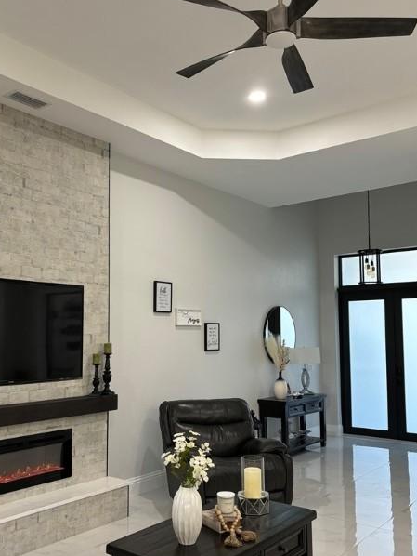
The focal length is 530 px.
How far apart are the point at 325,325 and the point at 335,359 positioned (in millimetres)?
542

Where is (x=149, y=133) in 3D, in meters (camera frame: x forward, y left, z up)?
(4.73, 0.53, 1.29)

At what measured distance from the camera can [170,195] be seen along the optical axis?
18.8 feet

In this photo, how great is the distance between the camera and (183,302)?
5.75 metres

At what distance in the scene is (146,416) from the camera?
16.9 feet

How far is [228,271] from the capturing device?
648 centimetres

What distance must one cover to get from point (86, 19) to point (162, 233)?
2.47 m

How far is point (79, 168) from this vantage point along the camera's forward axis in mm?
4635

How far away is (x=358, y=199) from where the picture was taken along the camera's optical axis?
26.8 ft

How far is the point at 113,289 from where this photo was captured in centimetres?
496

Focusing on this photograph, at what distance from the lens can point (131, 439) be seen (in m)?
4.97

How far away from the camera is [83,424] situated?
14.6 feet

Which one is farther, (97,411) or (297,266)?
(297,266)

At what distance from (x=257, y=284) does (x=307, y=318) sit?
1417mm

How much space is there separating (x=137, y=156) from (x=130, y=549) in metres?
3.74

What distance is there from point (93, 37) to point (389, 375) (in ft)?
20.2

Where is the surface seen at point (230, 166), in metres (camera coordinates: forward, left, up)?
(5.58, -0.23, 1.16)

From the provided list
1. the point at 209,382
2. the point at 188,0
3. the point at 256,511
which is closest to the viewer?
the point at 188,0

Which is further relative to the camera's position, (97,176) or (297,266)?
(297,266)

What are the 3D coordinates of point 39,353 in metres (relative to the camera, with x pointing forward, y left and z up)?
(4.14, 1.35, -0.61)

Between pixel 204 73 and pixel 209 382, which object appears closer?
pixel 204 73

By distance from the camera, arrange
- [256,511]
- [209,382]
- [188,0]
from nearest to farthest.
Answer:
[188,0], [256,511], [209,382]

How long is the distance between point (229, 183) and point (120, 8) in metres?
3.04
